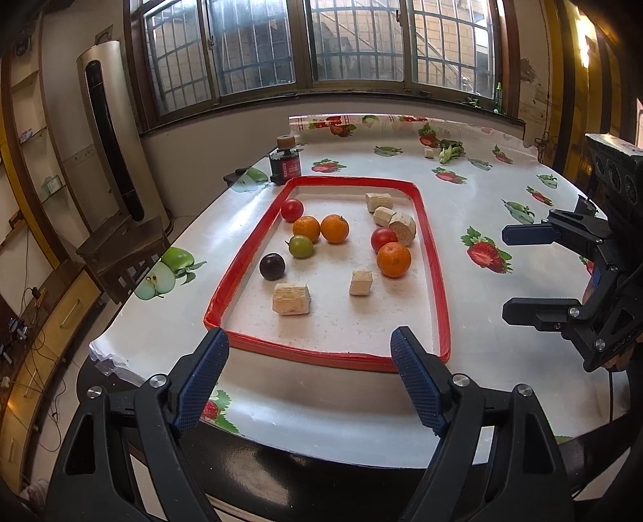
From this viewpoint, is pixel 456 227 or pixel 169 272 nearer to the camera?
pixel 169 272

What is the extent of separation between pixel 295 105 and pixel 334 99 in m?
0.240

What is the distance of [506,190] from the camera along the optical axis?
0.401 meters

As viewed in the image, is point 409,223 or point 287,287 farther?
point 409,223

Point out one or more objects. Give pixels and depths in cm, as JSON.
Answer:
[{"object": "dark plum", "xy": [272, 266], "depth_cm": 25.7}, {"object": "green fruit", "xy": [301, 246], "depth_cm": 27.9}, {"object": "red-rimmed tray", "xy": [436, 273], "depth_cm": 22.1}, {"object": "cork lid", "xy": [286, 142], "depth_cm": 41.4}, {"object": "wooden chair", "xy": [120, 249], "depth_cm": 95.8}]

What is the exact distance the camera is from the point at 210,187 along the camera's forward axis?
1.779 m

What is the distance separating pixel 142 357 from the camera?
19.4cm

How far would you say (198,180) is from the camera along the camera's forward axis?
5.719 feet

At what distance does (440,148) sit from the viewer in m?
0.596

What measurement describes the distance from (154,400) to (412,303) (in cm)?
22.6

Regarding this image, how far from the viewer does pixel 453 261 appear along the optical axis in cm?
26.3

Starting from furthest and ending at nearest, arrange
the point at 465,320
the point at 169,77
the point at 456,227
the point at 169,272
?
the point at 169,77
the point at 456,227
the point at 169,272
the point at 465,320

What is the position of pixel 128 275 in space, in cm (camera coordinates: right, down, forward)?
(-98.1, 6.4, 109.0)

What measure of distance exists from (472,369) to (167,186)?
7.452ft

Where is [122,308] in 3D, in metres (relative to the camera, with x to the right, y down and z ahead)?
(-0.219, 0.053, 0.227)

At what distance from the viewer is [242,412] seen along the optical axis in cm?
16.0

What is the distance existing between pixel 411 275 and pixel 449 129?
626 mm

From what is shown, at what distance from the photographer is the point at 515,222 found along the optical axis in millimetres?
313
